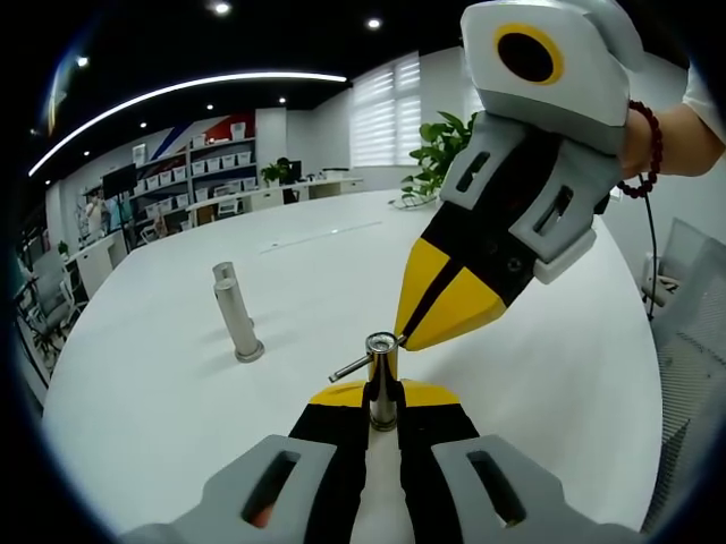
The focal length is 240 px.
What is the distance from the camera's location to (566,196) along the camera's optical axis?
0.237 feet

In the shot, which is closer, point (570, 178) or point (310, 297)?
point (570, 178)

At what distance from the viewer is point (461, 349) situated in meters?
0.17

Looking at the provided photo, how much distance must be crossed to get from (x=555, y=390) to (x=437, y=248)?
137mm

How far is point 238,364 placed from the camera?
156 mm

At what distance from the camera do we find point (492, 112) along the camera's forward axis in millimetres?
94

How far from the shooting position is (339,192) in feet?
10.12

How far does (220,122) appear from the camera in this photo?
3.45 meters

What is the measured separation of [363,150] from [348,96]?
1302 millimetres

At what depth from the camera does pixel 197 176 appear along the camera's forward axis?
3.40 m

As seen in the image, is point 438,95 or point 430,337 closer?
point 430,337

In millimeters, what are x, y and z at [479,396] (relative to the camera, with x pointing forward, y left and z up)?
(132, -65, -78)

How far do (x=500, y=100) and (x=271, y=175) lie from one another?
3.40 m

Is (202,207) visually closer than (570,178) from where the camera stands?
No

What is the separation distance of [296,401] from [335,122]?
5.21 m

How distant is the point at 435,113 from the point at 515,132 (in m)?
3.15

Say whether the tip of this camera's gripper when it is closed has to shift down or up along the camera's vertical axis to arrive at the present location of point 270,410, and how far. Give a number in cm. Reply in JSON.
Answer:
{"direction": "down", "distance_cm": 2.6}

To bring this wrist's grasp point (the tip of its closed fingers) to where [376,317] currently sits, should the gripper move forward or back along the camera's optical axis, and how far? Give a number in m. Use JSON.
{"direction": "forward", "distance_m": 0.101}

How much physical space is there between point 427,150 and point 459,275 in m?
0.74

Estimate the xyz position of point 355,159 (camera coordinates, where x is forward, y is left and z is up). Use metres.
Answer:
(3.966, 0.431, 2.119)

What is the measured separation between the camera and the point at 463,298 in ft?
0.29

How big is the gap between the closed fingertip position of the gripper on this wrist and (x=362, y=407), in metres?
0.04

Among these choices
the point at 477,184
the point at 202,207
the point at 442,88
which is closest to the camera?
the point at 477,184

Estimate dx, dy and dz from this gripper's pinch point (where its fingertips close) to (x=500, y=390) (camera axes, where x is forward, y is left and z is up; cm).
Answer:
(1.7, -7.8, -1.8)

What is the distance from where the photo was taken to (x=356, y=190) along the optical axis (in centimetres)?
318.1

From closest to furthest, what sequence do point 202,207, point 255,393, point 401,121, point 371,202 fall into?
point 255,393
point 371,202
point 401,121
point 202,207

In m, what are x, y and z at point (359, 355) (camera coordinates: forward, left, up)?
(0.173, 0.015, -0.060)
